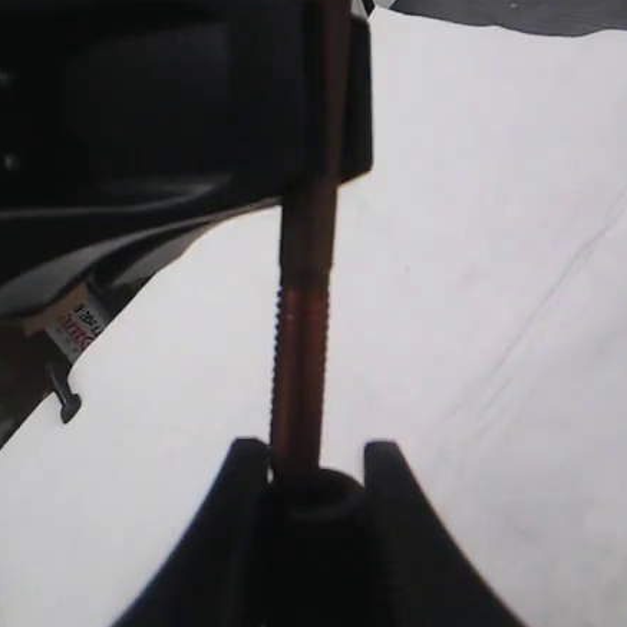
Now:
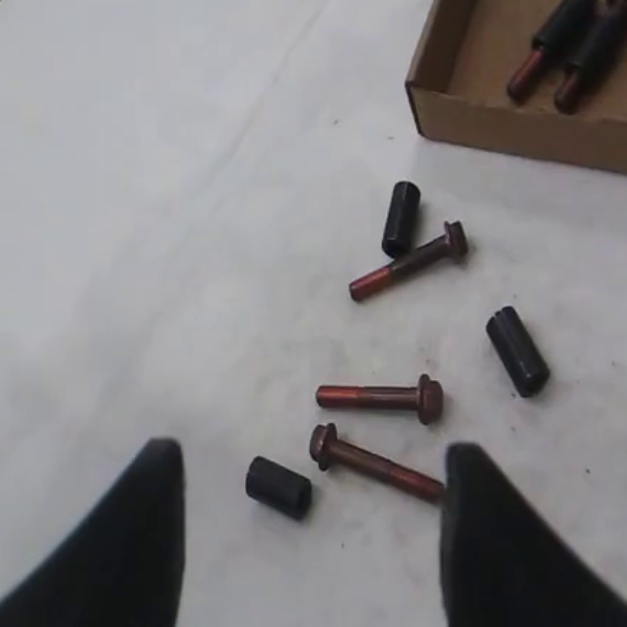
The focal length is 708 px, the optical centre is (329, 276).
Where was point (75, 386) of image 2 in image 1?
hidden
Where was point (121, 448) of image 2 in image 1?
out of view
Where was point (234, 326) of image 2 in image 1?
[538, 553]
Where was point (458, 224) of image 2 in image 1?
out of view
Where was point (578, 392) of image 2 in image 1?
out of view
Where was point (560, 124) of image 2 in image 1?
out of view
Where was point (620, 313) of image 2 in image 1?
out of view
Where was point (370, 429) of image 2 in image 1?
out of view
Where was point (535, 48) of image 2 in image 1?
out of view
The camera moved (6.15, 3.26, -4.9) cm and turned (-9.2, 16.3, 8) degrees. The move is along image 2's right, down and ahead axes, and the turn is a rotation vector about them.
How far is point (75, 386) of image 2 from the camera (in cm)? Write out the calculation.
In image 1: hidden, so can't triangulate
Depth: about 41.0 cm
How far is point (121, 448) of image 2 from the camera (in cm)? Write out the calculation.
In image 1: out of view, so can't triangulate
Depth: about 38.1 cm
